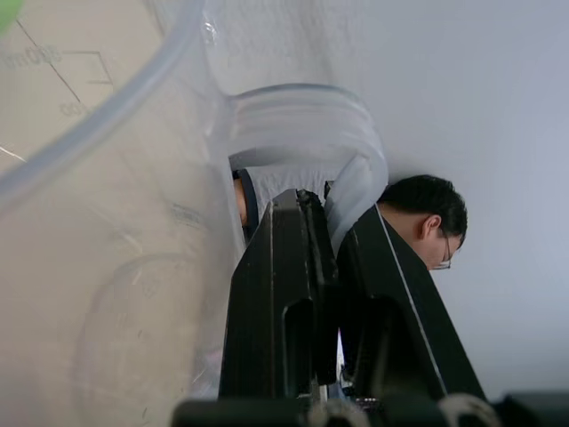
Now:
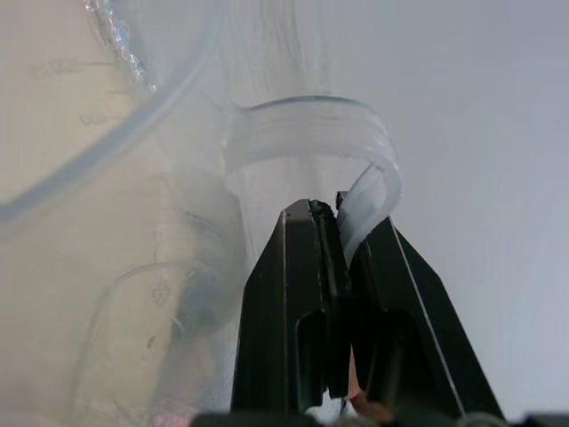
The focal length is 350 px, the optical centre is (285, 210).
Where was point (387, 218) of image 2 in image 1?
on the gripper
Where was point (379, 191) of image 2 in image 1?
moved
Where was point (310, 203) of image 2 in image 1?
on the gripper
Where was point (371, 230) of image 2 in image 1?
on the gripper
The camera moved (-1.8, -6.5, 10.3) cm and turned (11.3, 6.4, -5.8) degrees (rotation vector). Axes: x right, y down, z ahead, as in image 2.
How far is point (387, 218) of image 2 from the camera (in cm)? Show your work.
In image 1: it moves with the camera, so can't triangulate
Depth by eye ≈ 6.7 cm
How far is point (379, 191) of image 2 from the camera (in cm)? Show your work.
In image 1: it moved, so can't triangulate
Depth by eye ≈ 6.6 cm
